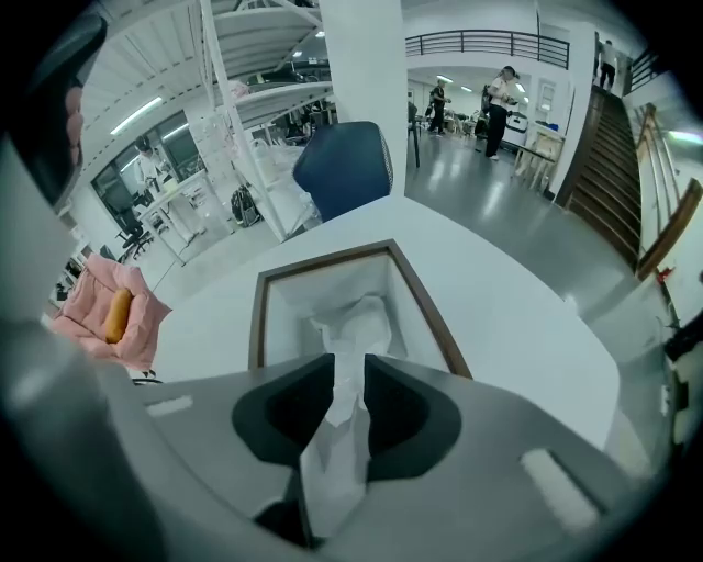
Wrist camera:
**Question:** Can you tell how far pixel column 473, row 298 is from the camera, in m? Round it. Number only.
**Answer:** 0.18

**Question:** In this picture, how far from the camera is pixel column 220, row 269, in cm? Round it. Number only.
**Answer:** 135

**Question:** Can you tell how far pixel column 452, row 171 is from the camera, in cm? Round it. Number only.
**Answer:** 154

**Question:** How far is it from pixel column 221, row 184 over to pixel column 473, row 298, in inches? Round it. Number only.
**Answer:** 221

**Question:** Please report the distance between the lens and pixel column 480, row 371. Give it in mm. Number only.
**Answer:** 132

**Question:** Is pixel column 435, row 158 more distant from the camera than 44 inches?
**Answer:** Yes.

